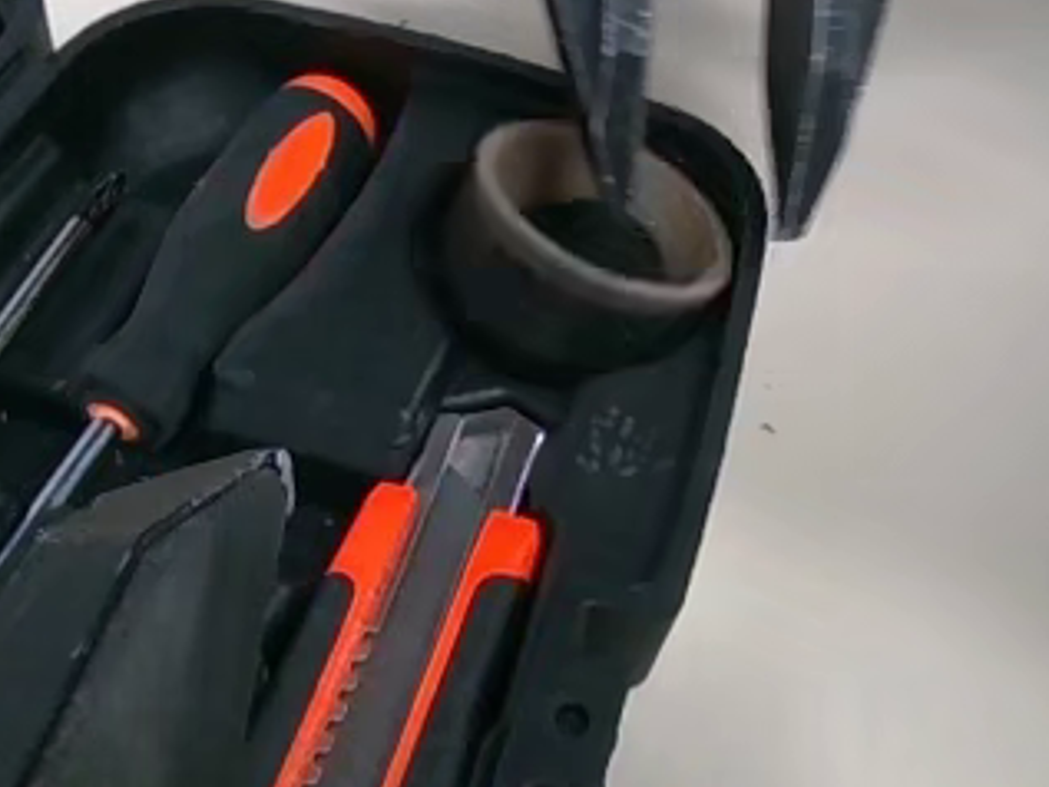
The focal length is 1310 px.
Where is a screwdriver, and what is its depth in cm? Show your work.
Position in the image: (276, 193)
Opposite edges: (84, 372), (169, 435)
Size in the image = sqrt((169 - 84)^2 + (435 - 372)^2) = 106 px
Physical size: about 1.7 cm
Depth = focal length * physical size / size in the image = 1310 * 1.7 / 106 = 21.0 cm
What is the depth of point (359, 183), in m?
0.24
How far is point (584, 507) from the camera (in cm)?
20.3
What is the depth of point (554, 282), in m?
0.22
